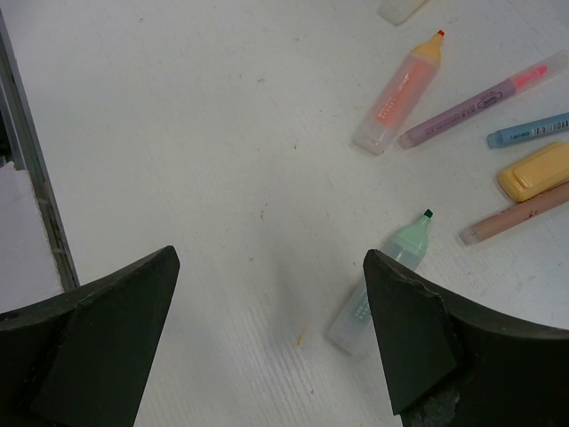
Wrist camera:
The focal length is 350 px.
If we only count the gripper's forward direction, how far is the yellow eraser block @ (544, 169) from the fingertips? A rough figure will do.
About 7 centimetres.
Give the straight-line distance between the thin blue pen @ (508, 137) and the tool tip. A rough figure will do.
About 18 centimetres.
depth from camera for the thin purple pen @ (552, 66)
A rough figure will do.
About 24 centimetres.
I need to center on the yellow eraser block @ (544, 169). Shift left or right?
Right.
